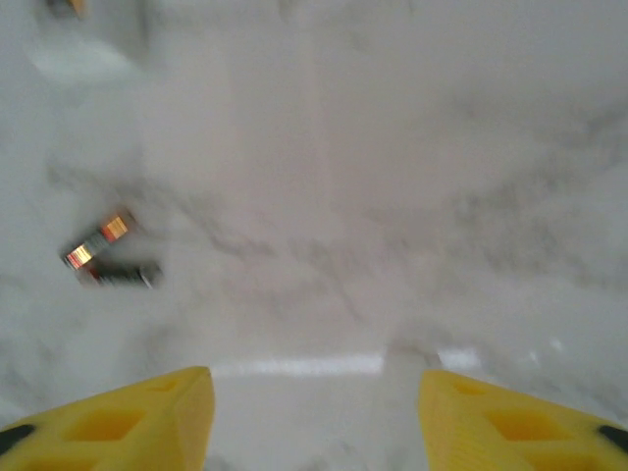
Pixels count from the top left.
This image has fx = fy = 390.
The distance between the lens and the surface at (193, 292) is 7.5 inches.
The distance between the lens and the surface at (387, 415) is 7.1 inches.
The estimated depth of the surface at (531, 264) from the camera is 6.1 inches.
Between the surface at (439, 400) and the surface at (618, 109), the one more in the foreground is the surface at (439, 400).
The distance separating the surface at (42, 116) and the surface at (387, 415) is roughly 8.8 inches.
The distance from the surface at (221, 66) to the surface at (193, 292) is 4.2 inches.
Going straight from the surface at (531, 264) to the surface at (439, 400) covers 4.0 inches.
